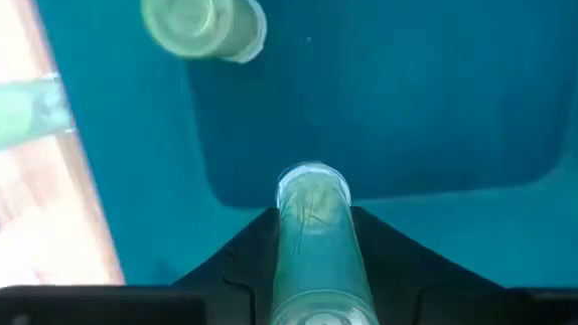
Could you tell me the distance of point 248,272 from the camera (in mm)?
64

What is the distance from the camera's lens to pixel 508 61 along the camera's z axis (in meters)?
0.137

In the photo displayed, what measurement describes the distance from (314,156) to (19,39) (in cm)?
14.3

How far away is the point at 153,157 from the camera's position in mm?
112

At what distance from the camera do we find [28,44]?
14.3cm

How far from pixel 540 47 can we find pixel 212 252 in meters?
0.159

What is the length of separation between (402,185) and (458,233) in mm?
33

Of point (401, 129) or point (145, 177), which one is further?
point (401, 129)

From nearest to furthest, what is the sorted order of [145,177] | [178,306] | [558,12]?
1. [178,306]
2. [145,177]
3. [558,12]

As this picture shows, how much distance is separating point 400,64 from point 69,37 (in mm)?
118

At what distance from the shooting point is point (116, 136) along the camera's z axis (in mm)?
96

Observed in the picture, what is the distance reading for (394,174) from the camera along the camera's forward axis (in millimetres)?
153

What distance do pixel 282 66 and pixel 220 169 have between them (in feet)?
0.180

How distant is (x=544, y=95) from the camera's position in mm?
141

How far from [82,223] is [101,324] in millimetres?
162

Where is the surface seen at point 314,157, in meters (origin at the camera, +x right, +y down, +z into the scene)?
(0.012, -0.002, 0.152)

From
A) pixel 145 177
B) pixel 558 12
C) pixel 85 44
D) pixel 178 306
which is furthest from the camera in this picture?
pixel 558 12

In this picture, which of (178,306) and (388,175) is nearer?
(178,306)

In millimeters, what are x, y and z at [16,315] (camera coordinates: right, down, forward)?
(-30, 17, 35)

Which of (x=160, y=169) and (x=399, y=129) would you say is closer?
(x=160, y=169)

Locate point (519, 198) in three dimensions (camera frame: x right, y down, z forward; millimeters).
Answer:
(103, 16, 147)

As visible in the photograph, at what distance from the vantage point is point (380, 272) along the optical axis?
77mm

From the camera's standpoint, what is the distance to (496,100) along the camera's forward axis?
0.467 feet
